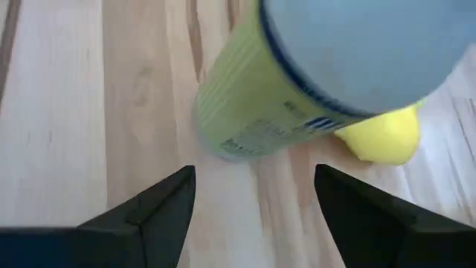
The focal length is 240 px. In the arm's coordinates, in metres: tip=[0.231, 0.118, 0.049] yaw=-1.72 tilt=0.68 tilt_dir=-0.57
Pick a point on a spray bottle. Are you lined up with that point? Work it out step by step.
Spray bottle: pixel (297, 83)
Spot straight below the gripper: (223, 182)
Offset right in the image ≈ -0.005 m, ignoring height (the point only appears right of the landing spot because of the viewpoint)
Offset up in the image ≈ 0.026 m
Image right, in the arm's axes = (cos(yaw), sin(yaw)) = (cos(-1.72), sin(-1.72)) = (-0.149, -0.989)
Image up, in the arm's axes = (-sin(yaw), cos(yaw)) = (0.989, -0.149)
Move = offset right * image right + offset up * image up = -0.005 * (-0.149, -0.989) + 0.026 * (0.989, -0.149) = (0.026, 0.001) m
New position = tip + move = (0.231, 0.118) + (0.026, 0.001) = (0.257, 0.119) m
Length of the move = sqrt(0.026^2 + 0.001^2) = 0.026 m
Lined up (within 0.02 m)? 0.026 >= 0.02, so no
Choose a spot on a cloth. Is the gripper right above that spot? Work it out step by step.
Cloth: pixel (383, 135)
Spot straight below the gripper: (223, 182)
Offset right in the image ≈ 0.124 m
Offset up in the image ≈ 0.038 m
Image right, in the arm's axes = (cos(yaw), sin(yaw)) = (cos(-1.72), sin(-1.72)) = (-0.149, -0.989)
Image up, in the arm's axes = (-sin(yaw), cos(yaw)) = (0.989, -0.149)
Move = offset right * image right + offset up * image up = 0.124 * (-0.149, -0.989) + 0.038 * (0.989, -0.149) = (0.019, -0.128) m
New position = tip + move = (0.231, 0.118) + (0.019, -0.128) = (0.250, -0.010) m
Length of the move = sqrt(0.019^2 + (-0.128)^2) = 0.129 m
Lined up (within 0.02 m)? 0.129 >= 0.02, so no
